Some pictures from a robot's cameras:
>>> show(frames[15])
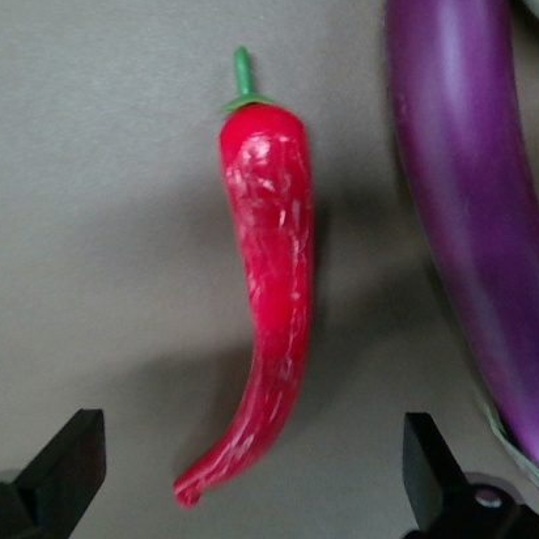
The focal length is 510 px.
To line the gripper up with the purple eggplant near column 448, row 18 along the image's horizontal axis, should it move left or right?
right
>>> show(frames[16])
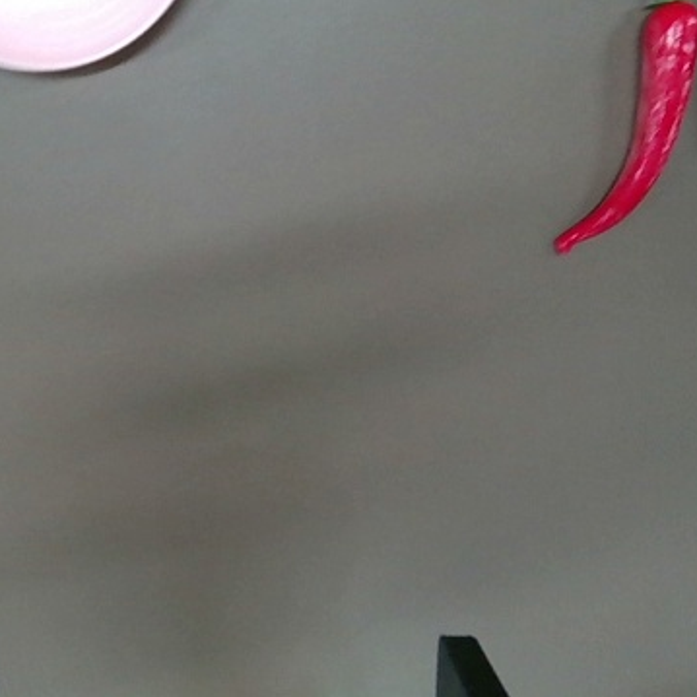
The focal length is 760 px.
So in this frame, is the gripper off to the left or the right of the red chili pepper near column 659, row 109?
left
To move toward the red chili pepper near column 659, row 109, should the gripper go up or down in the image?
up
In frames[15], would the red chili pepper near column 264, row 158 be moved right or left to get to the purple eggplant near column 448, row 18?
right
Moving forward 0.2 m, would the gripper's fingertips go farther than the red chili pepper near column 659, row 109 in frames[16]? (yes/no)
no
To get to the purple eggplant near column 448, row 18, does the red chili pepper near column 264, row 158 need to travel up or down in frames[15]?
up
